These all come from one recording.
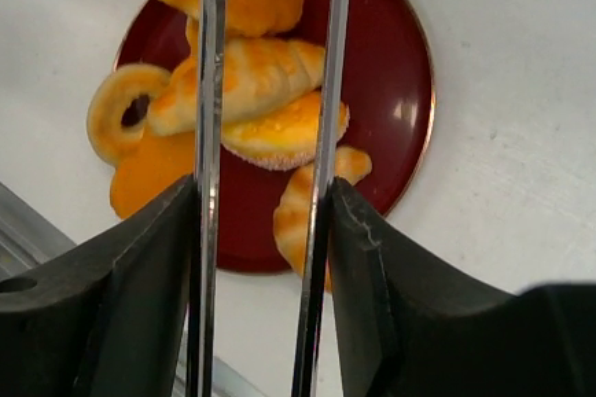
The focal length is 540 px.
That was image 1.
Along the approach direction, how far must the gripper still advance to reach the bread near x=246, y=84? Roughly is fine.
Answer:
19 cm
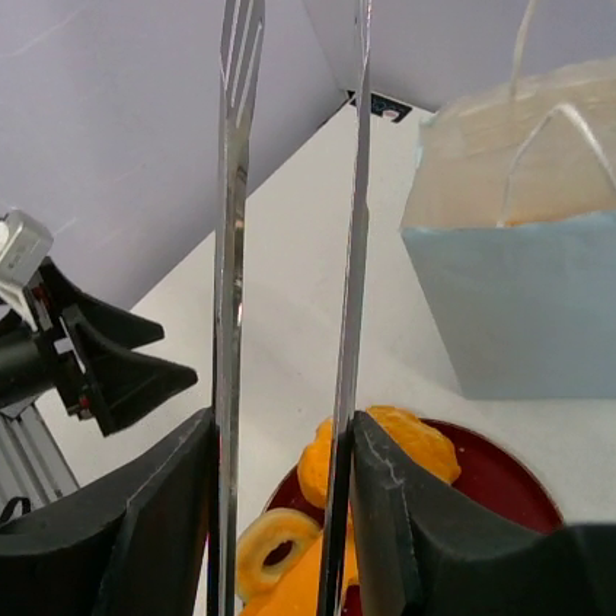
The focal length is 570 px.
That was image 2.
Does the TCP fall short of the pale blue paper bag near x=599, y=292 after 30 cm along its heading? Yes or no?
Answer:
no
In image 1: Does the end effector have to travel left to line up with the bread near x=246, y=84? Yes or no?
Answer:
yes
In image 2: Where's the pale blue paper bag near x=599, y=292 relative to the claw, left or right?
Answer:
right
